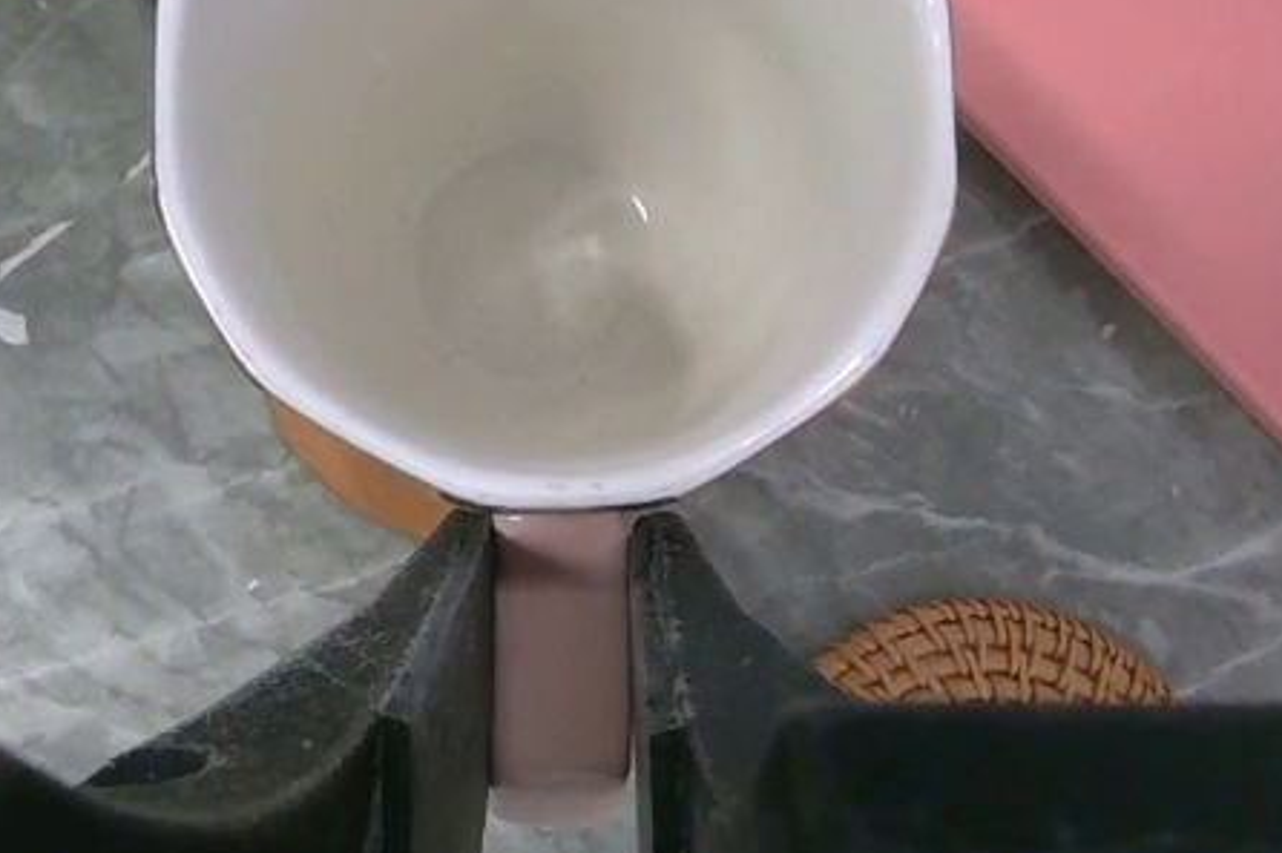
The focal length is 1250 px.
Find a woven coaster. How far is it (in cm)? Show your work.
Pixel: (975, 647)
Opposite edges: (826, 650), (1133, 650)
Apparent size = 1133 − 826 = 307 px
Physical size ≈ 6.1 cm
Depth = focal length × physical size / apparent size = 1250 × 6.1 / 307 = 24.8 cm
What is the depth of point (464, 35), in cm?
15.5
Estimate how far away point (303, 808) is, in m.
0.053
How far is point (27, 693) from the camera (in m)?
0.229
